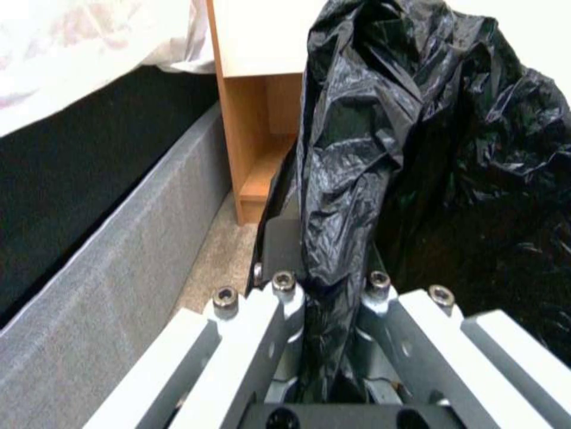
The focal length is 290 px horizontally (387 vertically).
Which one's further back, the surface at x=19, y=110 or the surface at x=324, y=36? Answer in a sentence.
Between the surface at x=324, y=36 and the surface at x=19, y=110, the one that lies farther from the camera is the surface at x=19, y=110.

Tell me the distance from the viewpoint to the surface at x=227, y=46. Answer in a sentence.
The camera's distance to the surface at x=227, y=46 comes out to 560 mm.

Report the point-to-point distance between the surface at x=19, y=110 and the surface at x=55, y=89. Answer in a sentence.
The direct distance between the surface at x=19, y=110 and the surface at x=55, y=89 works out to 38 mm.

